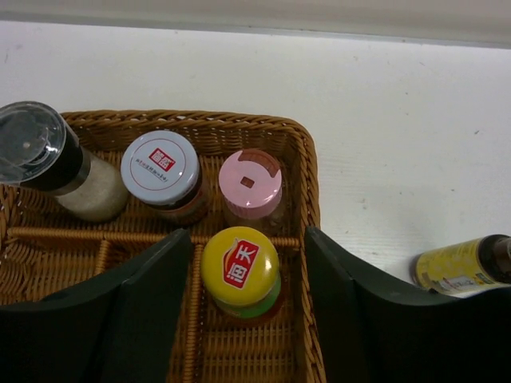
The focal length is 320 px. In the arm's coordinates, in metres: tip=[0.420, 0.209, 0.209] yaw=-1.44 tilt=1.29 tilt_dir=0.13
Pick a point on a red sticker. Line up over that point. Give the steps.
Red sticker: at (240, 257)
Spot straight below the gripper: (246, 234)
Offset right in the picture ≈ -0.002 m
Offset up in the picture ≈ -0.014 m
Picture right, in the arm's axes = (cos(yaw), sin(yaw)) = (cos(-1.44), sin(-1.44)) = (0.130, -0.991)
Picture up, in the arm's axes = (-sin(yaw), cos(yaw)) = (0.991, 0.130)
Move = offset right × picture right + offset up × picture up = -0.002 × (0.130, -0.991) + (-0.014) × (0.991, 0.130) = (-0.014, 0.000) m
Goal = tip + move = (0.420, 0.209) + (-0.014, 0.000) = (0.406, 0.209) m
Length of the move = √((-0.014)² + 0.000²) = 0.014 m
Lined up to begin with (within 0.02 m)? 0.014 < 0.02, so yes
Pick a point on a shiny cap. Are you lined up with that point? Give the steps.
Shiny cap: at (251, 175)
Spot straight below the gripper: (246, 234)
Offset right in the picture ≈ 0.001 m
Offset up in the picture ≈ 0.064 m
Picture right, in the arm's axes = (cos(yaw), sin(yaw)) = (cos(-1.44), sin(-1.44)) = (0.130, -0.991)
Picture up, in the arm's axes = (-sin(yaw), cos(yaw)) = (0.991, 0.130)
Move = offset right × picture right + offset up × picture up = 0.001 × (0.130, -0.991) + 0.064 × (0.991, 0.130) = (0.064, 0.007) m
Goal = tip + move = (0.420, 0.209) + (0.064, 0.007) = (0.484, 0.216) m
Length of the move = √(0.064² + 0.007²) = 0.064 m
Lined up (within 0.02 m)? 0.064 ≥ 0.02, so no
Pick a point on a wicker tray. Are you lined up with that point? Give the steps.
Wicker tray: at (52, 250)
Spot straight below the gripper: (246, 234)
Offset right in the picture ≈ -0.204 m
Offset up in the picture ≈ 0.035 m (as if seen from straight overhead; perspective puts the point's pixel below the landing spot)
Picture right, in the arm's axes = (cos(yaw), sin(yaw)) = (cos(-1.44), sin(-1.44)) = (0.130, -0.991)
Picture up, in the arm's axes = (-sin(yaw), cos(yaw)) = (0.991, 0.130)
Move = offset right × picture right + offset up × picture up = -0.204 × (0.130, -0.991) + 0.035 × (0.991, 0.130) = (0.008, 0.207) m
Goal = tip + move = (0.420, 0.209) + (0.008, 0.207) = (0.428, 0.416) m
Length of the move = √(0.008² + 0.207²) = 0.207 m
Lined up (within 0.02 m)? 0.207 ≥ 0.02, so no
